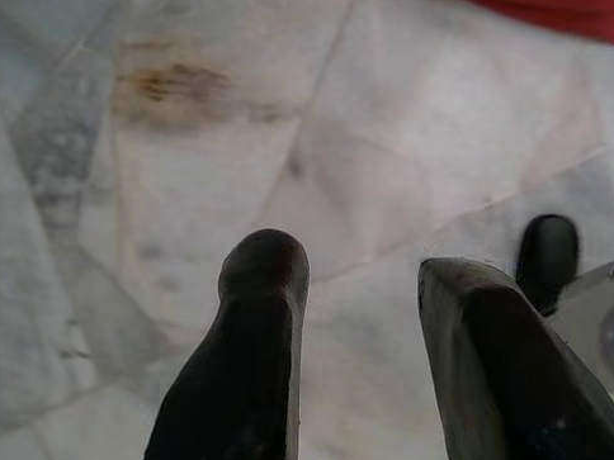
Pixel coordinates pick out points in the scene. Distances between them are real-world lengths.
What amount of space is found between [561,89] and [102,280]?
62.5cm

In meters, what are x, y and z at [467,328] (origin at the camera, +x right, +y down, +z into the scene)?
(0.022, 0.014, 0.070)

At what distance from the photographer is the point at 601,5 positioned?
20.60 inches

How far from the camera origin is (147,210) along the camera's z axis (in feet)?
2.254

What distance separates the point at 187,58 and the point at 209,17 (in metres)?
0.059

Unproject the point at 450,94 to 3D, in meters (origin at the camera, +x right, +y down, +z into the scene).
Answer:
(0.170, -0.160, 0.611)

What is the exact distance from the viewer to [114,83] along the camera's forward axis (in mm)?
685

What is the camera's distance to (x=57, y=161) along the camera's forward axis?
708 mm

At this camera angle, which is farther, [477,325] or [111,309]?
[111,309]

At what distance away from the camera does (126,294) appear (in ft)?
2.302

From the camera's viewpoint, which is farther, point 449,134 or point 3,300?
point 3,300

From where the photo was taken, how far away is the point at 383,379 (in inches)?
25.46

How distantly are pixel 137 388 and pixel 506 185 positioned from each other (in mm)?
550

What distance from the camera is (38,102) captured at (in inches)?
27.99

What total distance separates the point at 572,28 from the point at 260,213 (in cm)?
41.9

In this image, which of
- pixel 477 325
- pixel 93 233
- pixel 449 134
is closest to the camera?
pixel 477 325

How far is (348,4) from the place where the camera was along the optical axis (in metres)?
0.626

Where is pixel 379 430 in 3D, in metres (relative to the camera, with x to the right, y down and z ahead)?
(0.093, 0.256, 0.653)

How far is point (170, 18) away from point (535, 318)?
2.262 ft

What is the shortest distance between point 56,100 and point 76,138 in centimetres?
5.9

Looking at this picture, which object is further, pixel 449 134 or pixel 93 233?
pixel 93 233

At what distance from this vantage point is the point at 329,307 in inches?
25.67

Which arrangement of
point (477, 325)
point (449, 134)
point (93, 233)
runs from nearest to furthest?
point (477, 325), point (449, 134), point (93, 233)
